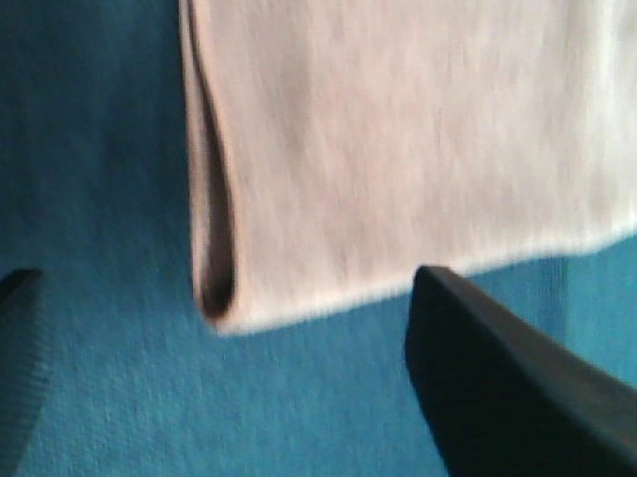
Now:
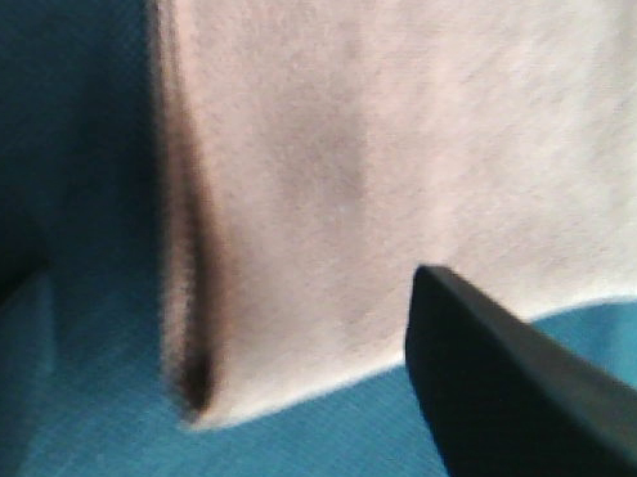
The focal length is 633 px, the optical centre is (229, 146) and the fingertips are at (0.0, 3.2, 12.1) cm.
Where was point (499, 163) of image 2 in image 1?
[461, 134]
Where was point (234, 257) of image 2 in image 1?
[245, 203]
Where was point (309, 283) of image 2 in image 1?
[305, 225]
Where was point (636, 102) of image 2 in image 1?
[581, 83]
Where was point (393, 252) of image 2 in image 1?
[371, 203]
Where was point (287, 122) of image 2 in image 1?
[284, 96]
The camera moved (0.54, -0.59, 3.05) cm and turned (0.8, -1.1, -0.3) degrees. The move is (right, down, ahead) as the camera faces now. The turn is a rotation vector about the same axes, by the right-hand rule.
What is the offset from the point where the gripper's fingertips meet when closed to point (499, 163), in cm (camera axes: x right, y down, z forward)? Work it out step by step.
In image 1: (461, 134)
Lens distortion: small
With the camera's turn undone = (461, 134) rotated by (-0.8, 1.1, 0.3) degrees = (475, 144)
Parallax in x = 475 - 499 = -24 px
Pixels from centre = 475 - 229 = 246 px
Depth = (focal length * move right - pixels from centre * move ahead) / parallax = (633 * 0.54 - 246 * 3.05) / (-24) = (341.82 - 750.3) / (-24) = -408.48 / (-24) = 17.0 cm
Right of the camera = (x - centre x) * depth / focal length = (499 - 229) * 17.0 / 633 = 7.3 cm
Down from the camera = (y - centre y) * depth / focal length = (163 - 146) * 17.0 / 633 = 0.5 cm
Offset = (right, down, depth) - fingertips = (7.3, 0.5, 17.0) - (0.0, 3.2, 12.1) = (7.3, -2.7, 4.9) cm
Between the fingers? no
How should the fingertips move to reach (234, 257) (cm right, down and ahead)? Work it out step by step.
In image 1: (245, 203)
Lens distortion: small
With the camera's turn undone = (245, 203) rotated by (-0.8, 1.1, 0.3) degrees = (257, 212)
Parallax in y = 212 - 257 = -45 px
Pixels from centre = 212 - 146 = 66 px
Depth = (focal length * move down - pixels from centre * move ahead) / parallax = (633 * (-0.59) - 66 * 3.05) / (-45) = (-373.47 - 201.3) / (-45) = -574.77 / (-45) = 12.8 cm
Right of the camera = (x - centre x) * depth / focal length = (234 - 229) * 12.8 / 633 = 0.1 cm
Down from the camera = (y - centre y) * depth / focal length = (257 - 146) * 12.8 / 633 = 2.2 cm
Offset = (right, down, depth) - fingertips = (0.1, 2.2, 12.8) - (0.0, 3.2, 12.1) = (0.1, -1.0, 0.7) cm
Between the fingers? maybe
